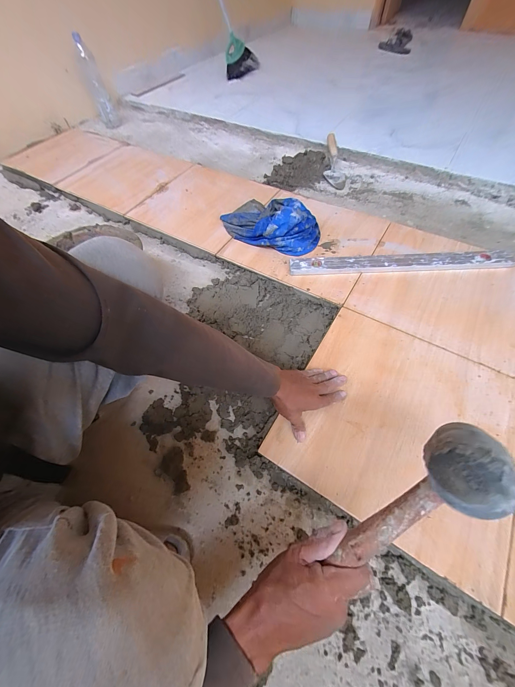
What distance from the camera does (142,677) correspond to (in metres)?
0.102

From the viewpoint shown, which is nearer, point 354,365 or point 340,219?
point 354,365

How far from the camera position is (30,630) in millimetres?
94

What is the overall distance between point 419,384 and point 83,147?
176.3cm

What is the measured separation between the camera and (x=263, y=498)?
0.459m

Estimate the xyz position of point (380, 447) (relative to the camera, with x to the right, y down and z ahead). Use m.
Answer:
(0.226, 0.190, 0.464)

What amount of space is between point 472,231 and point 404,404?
0.696m

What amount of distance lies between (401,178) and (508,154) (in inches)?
18.93

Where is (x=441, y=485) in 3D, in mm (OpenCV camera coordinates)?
(144, 111, 197)

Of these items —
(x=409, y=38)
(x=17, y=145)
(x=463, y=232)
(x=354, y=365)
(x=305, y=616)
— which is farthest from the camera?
(x=409, y=38)

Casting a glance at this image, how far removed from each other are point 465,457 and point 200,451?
0.435 meters

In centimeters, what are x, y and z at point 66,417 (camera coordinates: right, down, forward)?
(-24.4, 9.5, 32.3)

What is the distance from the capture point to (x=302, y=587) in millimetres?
255

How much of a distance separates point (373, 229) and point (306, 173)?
427 mm

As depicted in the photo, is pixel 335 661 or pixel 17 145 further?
pixel 17 145

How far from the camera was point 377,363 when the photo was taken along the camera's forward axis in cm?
54.6

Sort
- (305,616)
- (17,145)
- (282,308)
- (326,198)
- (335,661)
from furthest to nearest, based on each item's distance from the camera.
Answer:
(17,145)
(326,198)
(282,308)
(335,661)
(305,616)

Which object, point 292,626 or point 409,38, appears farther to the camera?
point 409,38

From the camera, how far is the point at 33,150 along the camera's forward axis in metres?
1.197

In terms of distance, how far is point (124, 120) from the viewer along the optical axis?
1464 millimetres

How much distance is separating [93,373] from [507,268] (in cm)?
97.2

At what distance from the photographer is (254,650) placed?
24.5 centimetres

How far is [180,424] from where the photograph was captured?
1.737 feet
